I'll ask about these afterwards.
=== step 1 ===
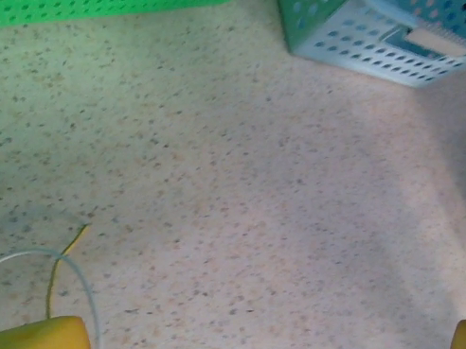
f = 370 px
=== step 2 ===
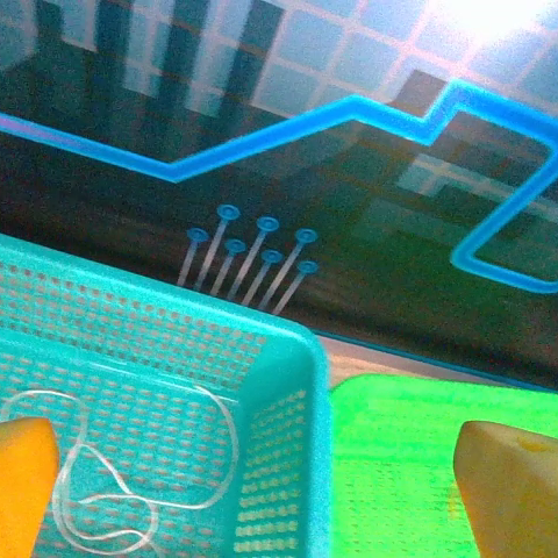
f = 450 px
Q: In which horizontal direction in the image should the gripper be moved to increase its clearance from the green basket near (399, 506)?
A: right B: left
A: B
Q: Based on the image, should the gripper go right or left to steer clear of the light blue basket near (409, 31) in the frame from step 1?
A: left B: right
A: A
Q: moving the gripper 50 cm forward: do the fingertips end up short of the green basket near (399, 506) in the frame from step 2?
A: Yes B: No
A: B
